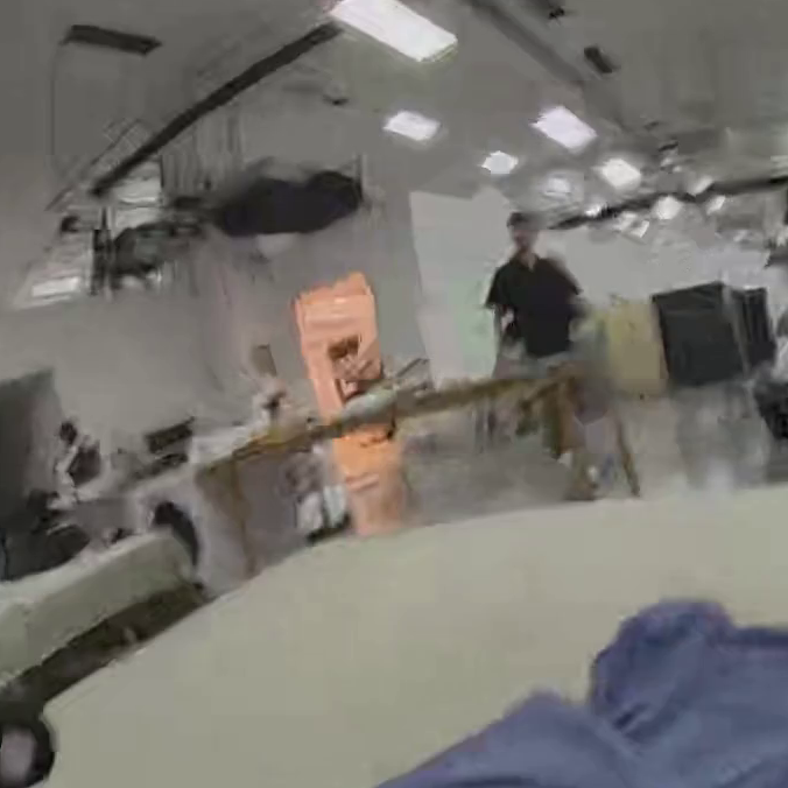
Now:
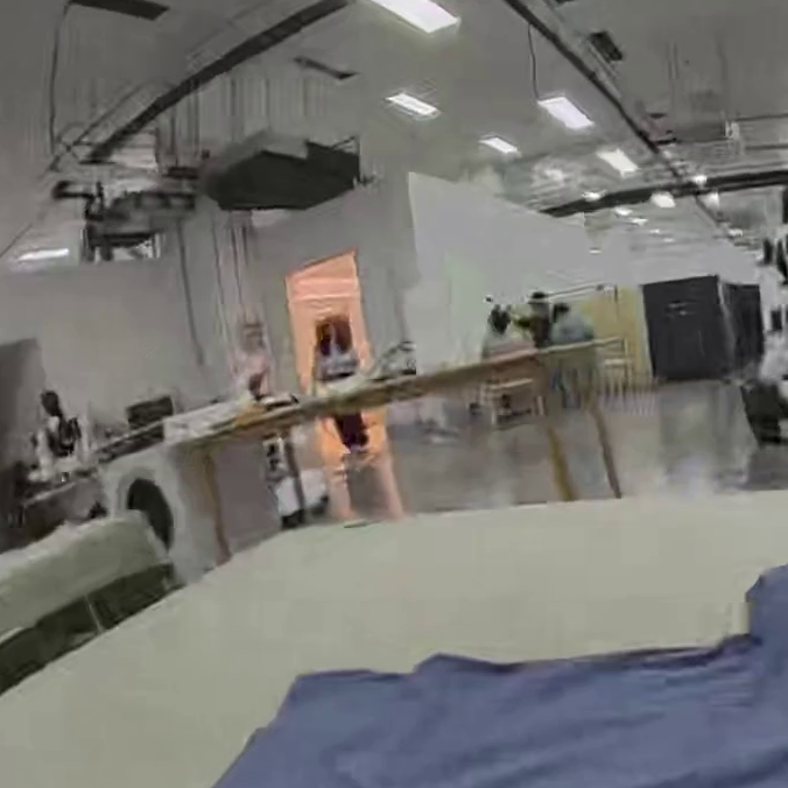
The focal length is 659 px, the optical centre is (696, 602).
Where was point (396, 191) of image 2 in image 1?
[400, 213]
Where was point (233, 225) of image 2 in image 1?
[240, 252]
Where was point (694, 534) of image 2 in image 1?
[710, 529]
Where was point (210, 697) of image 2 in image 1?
[244, 705]
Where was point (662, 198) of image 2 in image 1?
[665, 207]
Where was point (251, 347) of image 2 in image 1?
[265, 370]
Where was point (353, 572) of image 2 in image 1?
[378, 581]
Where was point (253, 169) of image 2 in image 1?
[256, 196]
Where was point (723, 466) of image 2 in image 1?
[740, 465]
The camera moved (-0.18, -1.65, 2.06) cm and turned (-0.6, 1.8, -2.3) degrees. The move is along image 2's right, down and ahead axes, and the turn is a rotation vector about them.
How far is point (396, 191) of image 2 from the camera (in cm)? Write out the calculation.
Match in image 1: (400, 213)
Lens distortion: too large to triangulate
Depth by eye ≈ 576.0 cm
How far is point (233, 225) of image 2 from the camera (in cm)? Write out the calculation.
Match in image 1: (240, 252)
Lens distortion: too large to triangulate
Depth by eye ≈ 571.5 cm
